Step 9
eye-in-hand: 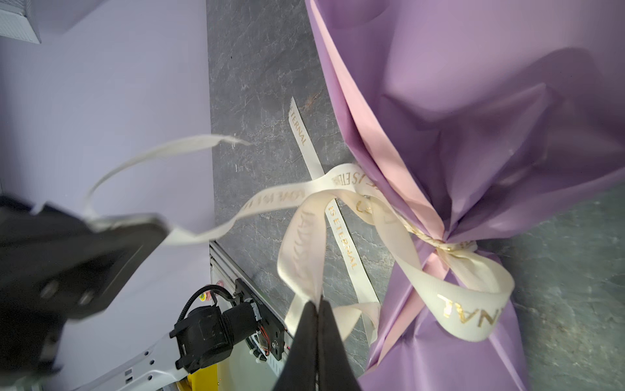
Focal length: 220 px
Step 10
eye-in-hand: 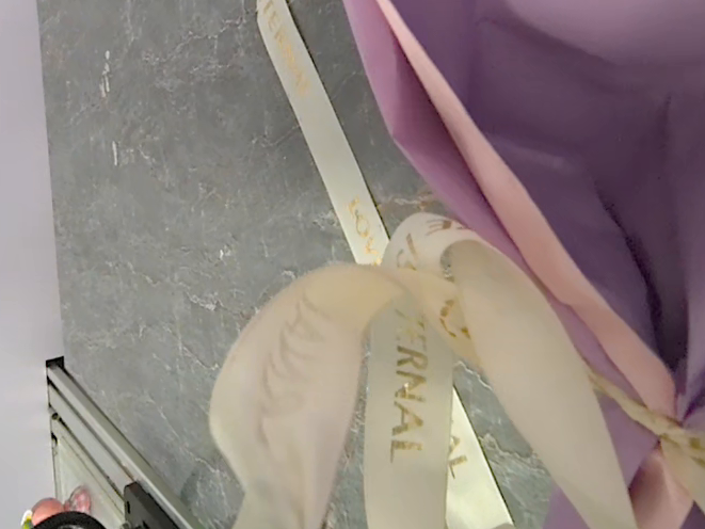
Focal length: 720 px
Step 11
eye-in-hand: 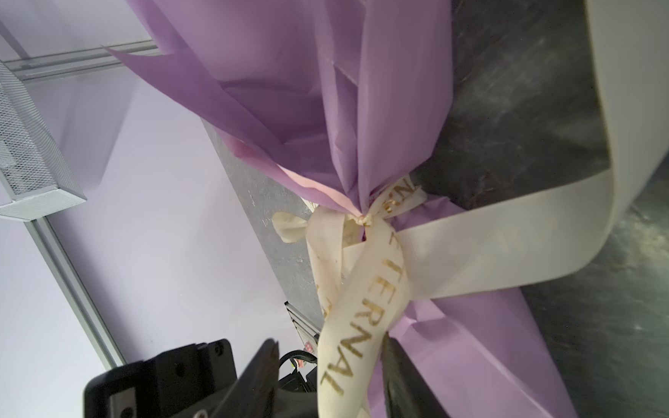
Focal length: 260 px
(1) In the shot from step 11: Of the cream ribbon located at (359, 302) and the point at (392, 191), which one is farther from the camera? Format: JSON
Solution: {"estimate": "point at (392, 191)"}
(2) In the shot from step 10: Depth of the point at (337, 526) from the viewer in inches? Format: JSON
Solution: {"estimate_in": 15}
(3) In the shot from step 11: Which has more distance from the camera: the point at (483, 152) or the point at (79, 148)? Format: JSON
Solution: {"estimate": "point at (79, 148)"}
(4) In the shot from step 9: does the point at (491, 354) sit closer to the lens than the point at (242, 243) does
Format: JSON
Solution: {"estimate": true}
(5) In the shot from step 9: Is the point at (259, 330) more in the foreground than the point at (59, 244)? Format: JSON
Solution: {"estimate": false}
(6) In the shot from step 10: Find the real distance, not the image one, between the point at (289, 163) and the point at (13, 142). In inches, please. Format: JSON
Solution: {"estimate_in": 17}
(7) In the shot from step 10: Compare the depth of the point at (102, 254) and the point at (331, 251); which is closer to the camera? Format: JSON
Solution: {"estimate": "point at (331, 251)"}
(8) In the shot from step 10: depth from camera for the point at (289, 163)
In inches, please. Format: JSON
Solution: {"estimate_in": 14}
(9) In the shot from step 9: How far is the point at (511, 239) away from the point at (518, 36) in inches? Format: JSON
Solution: {"estimate_in": 5}
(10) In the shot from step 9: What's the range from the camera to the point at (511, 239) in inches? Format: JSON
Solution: {"estimate_in": 6}
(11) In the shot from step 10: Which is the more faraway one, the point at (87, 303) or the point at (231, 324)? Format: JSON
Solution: {"estimate": "point at (87, 303)"}
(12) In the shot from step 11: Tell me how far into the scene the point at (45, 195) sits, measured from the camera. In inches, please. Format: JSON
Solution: {"estimate_in": 17}
